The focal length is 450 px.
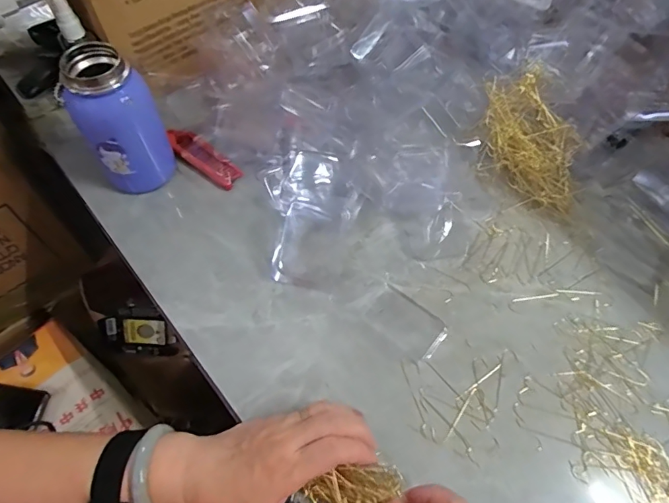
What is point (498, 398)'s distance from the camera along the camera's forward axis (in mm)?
396

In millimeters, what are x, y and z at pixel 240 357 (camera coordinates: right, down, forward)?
(-84, 96, 409)

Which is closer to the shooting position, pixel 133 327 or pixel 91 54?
pixel 91 54

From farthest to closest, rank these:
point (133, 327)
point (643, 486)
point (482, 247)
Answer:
point (133, 327)
point (482, 247)
point (643, 486)

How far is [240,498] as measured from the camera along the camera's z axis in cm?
31.2

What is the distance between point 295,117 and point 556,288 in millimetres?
322

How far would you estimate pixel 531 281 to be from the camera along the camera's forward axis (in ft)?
1.51

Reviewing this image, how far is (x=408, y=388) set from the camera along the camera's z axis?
0.40m

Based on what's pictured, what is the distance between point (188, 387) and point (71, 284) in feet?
0.89

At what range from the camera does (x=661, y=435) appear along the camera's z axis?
383 millimetres

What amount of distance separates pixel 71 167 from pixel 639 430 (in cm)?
63.5

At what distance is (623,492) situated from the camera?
14.15 inches

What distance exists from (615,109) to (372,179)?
30.1 cm

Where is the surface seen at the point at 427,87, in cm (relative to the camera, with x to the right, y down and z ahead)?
(10.7, -18.9, 52.3)

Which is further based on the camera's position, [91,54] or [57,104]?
[57,104]

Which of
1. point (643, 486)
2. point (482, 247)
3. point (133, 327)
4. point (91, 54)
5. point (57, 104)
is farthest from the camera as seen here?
point (133, 327)

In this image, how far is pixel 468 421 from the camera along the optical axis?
384 mm

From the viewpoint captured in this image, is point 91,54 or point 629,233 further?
point 629,233

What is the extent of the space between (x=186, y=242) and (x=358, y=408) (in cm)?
24.2

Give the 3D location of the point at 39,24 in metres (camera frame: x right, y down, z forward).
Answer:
(-0.389, -0.299, 0.596)

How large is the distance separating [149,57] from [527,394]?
55.3 centimetres

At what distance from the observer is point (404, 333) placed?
1.386 ft

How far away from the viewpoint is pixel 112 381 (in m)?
0.68
